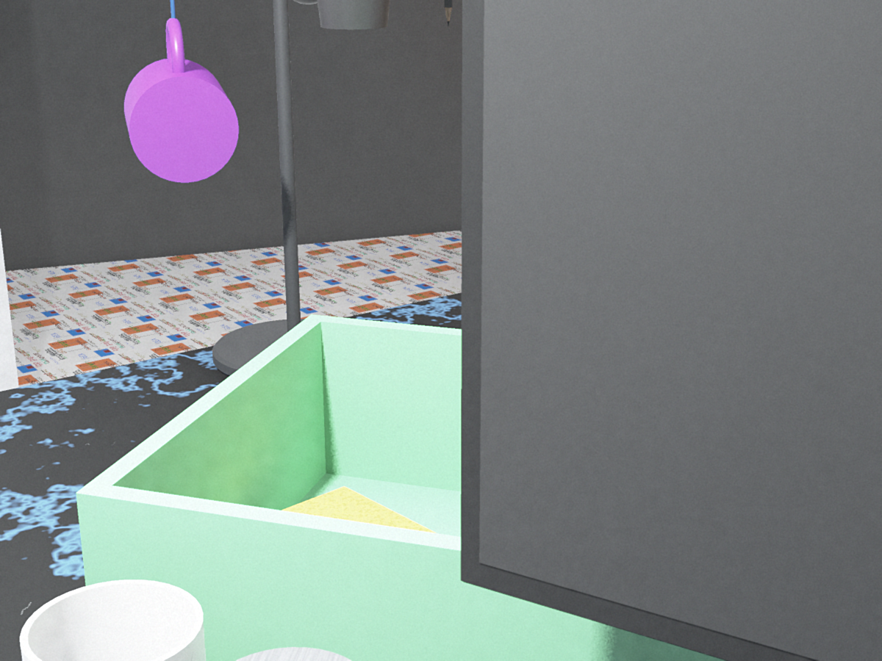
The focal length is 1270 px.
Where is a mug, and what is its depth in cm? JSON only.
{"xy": [179, 116], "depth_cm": 96.3}
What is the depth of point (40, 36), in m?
3.461
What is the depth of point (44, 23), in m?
3.455
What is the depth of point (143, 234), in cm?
372.2
